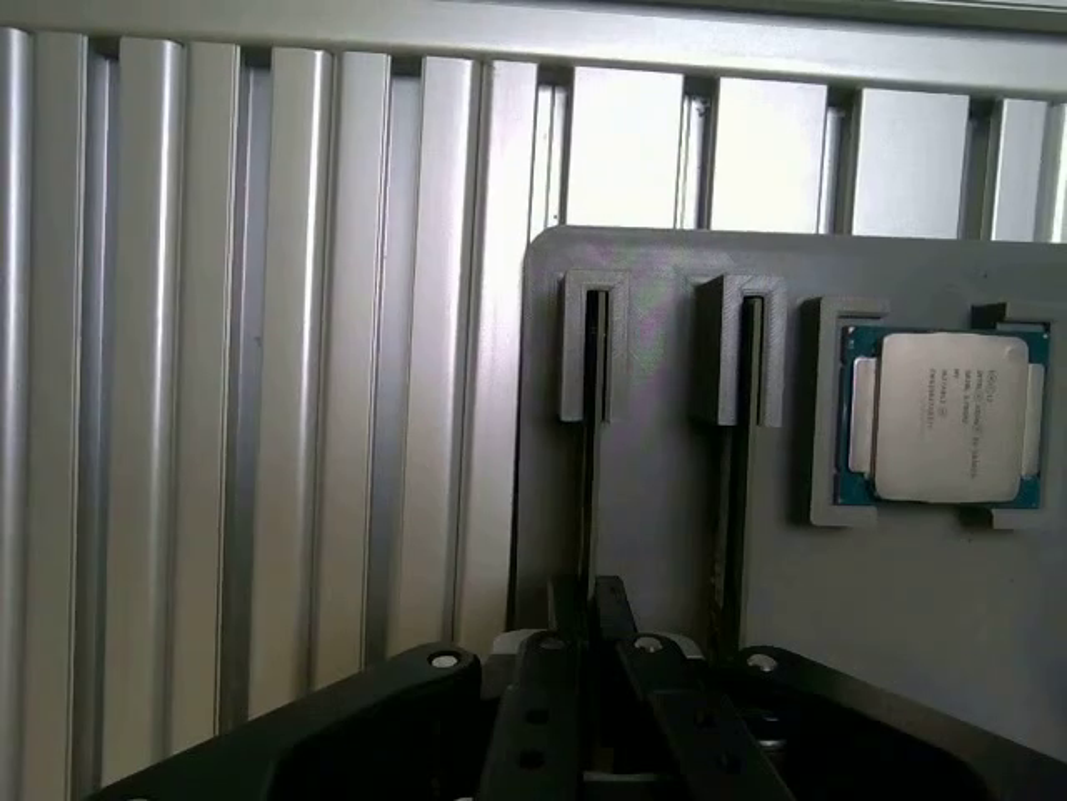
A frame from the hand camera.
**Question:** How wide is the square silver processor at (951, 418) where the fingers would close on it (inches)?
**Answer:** About 1.5 in.

